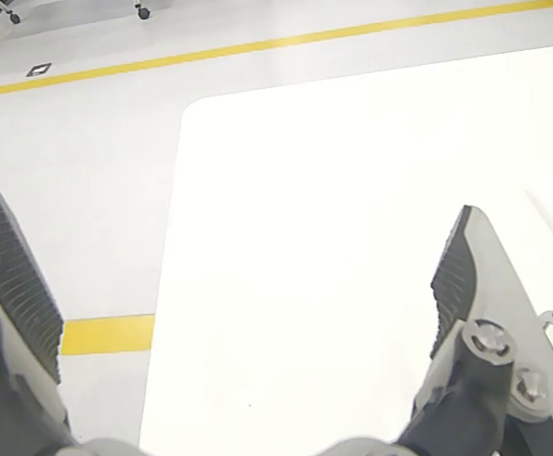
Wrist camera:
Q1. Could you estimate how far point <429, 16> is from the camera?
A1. Roughly 2.02 m

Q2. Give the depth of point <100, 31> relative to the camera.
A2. Roughly 2.41 m

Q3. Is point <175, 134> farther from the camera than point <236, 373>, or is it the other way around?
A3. Point <175, 134>

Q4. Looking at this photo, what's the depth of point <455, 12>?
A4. Roughly 2.01 m

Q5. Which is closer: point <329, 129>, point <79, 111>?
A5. Point <329, 129>

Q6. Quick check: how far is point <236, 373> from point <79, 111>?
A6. Roughly 1.86 m

